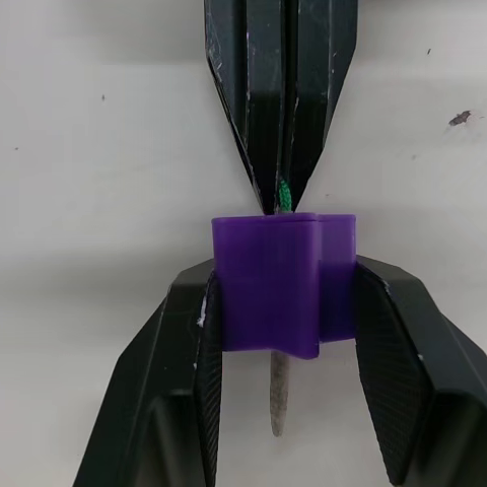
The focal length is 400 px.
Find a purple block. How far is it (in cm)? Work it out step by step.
Location: (283, 266)
Edge pixels: (283, 214), (283, 351)
Size in the image = 351 − 214 = 137 px
Physical size ≈ 2.9 cm
Depth = focal length × physical size / size in the image = 400 × 2.9 / 137 = 8.5 cm
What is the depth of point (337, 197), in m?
0.104
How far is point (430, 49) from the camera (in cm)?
11.0
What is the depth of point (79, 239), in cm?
10.2
